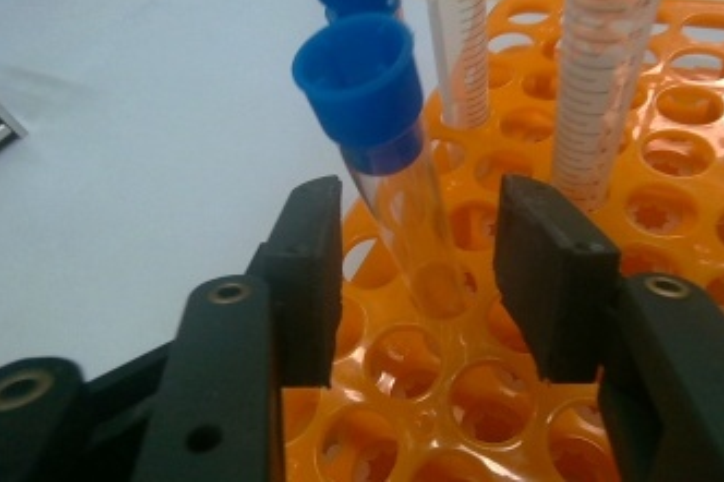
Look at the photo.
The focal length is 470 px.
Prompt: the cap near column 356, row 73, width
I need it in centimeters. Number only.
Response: 1.4

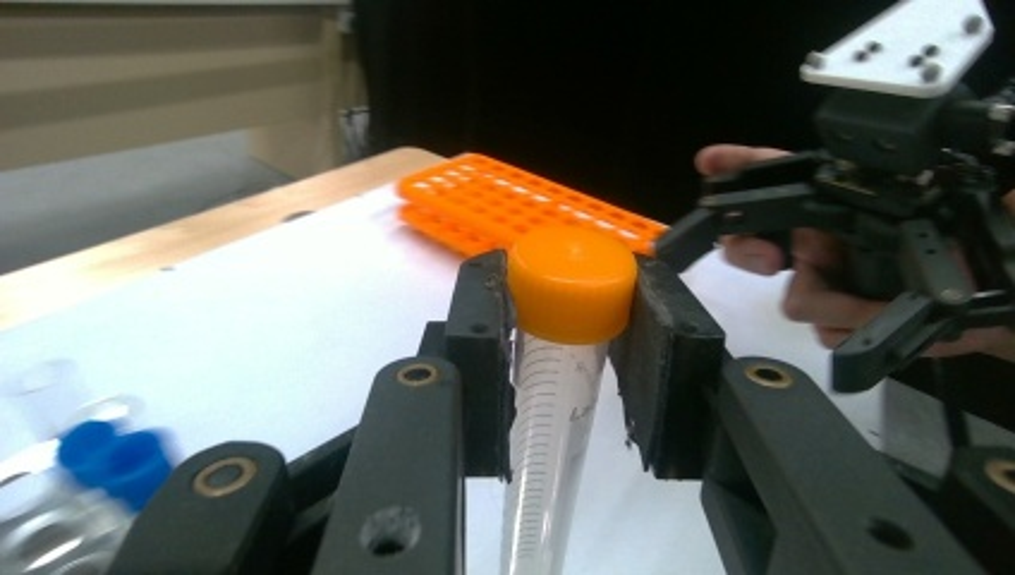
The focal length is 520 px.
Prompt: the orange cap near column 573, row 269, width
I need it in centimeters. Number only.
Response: 2.3

